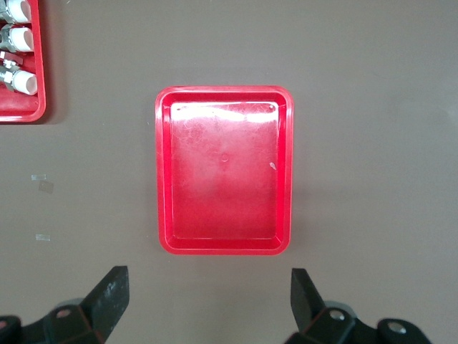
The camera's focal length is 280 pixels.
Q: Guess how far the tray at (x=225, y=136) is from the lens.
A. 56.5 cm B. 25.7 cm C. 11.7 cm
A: A. 56.5 cm
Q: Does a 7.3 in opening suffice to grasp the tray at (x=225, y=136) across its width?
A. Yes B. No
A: B. No
